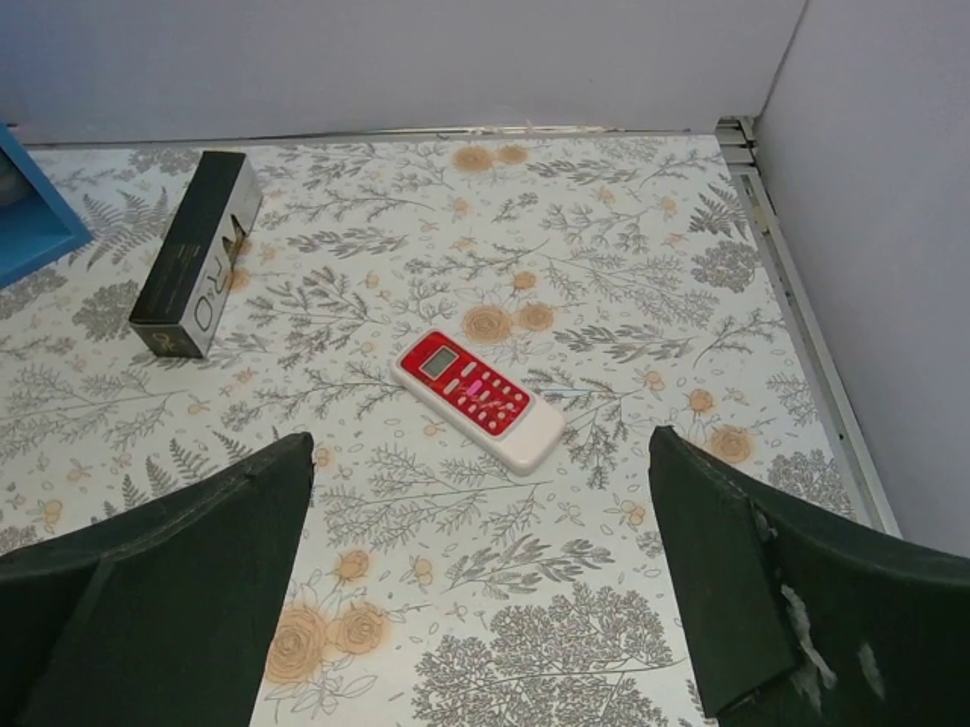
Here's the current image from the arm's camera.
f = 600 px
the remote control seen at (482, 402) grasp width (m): 0.050
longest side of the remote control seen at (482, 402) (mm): 129
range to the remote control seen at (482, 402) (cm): 42.5
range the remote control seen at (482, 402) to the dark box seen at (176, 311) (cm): 23.0
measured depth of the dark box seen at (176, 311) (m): 0.427
